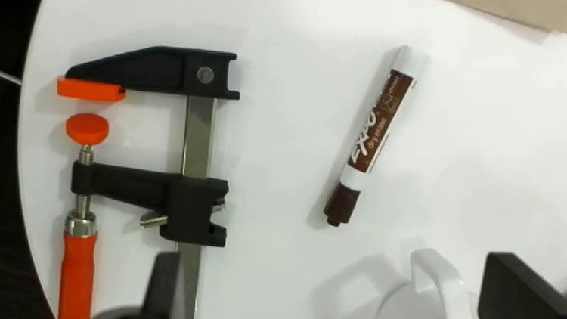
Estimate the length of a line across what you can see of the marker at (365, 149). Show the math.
True size: about 11.6 cm
Opposite edges: (329, 223), (415, 50)
Size in the image = sqrt((415 - 329)^2 + (223 - 50)^2) = 193 px
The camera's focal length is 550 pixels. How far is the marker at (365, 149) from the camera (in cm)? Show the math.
Distance from the camera = focal length * true size / size in the image = 550 * 11.6 / 193 = 33.1 cm
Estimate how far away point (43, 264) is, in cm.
38.2
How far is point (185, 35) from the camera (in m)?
0.332
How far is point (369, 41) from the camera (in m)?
0.337
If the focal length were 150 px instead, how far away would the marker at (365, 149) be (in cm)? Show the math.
Distance from the camera = focal length * true size / size in the image = 150 * 11.6 / 193 = 9.0 cm
